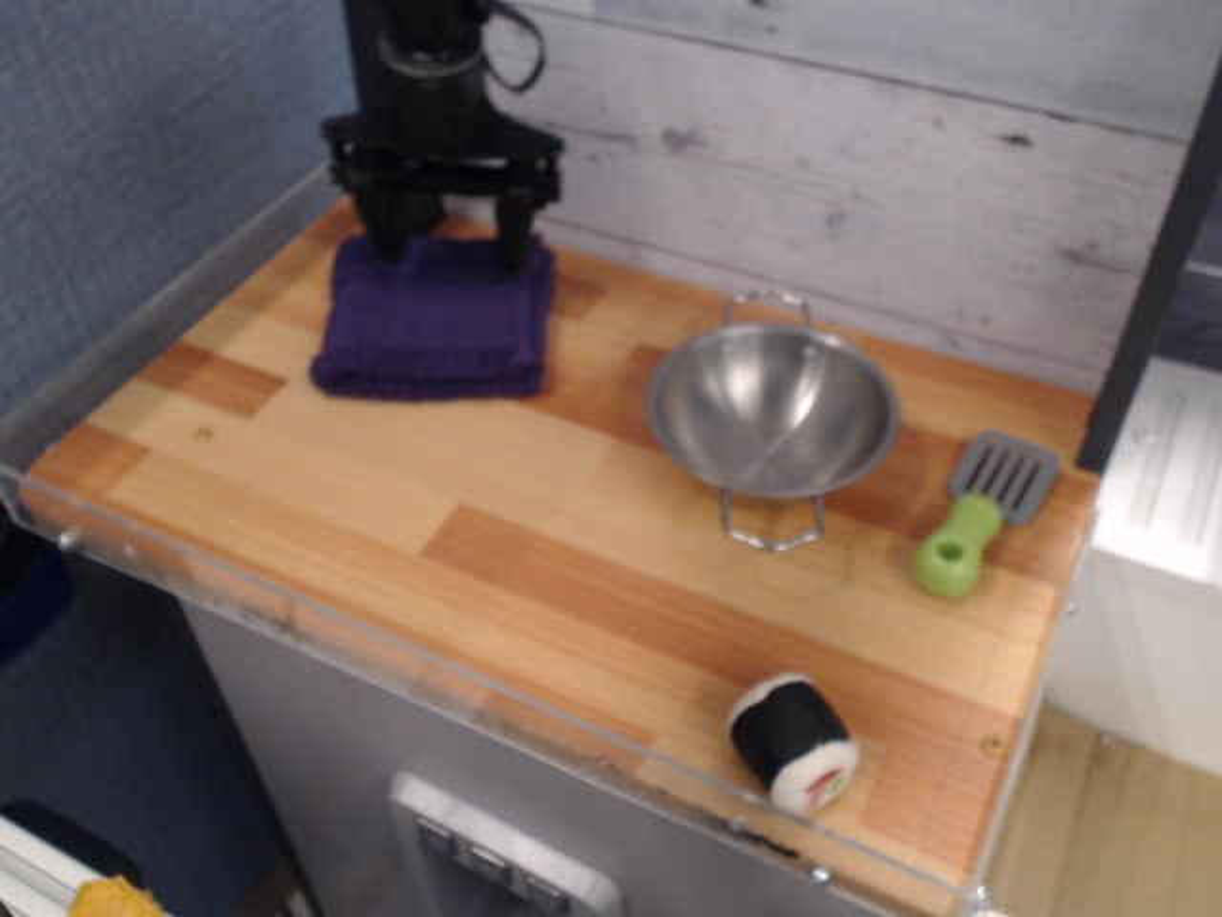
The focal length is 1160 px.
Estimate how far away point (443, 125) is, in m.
0.47
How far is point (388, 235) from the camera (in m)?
0.52
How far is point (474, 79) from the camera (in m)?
0.48
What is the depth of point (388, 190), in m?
0.50
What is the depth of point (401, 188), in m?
0.51
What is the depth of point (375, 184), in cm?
49.9
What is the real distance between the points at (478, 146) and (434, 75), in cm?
4.8
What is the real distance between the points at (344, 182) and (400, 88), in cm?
6.6
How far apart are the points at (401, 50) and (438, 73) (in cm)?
1.8
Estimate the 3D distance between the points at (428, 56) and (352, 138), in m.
0.06
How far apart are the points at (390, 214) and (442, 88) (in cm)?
7.8
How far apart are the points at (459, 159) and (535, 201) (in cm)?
4.0
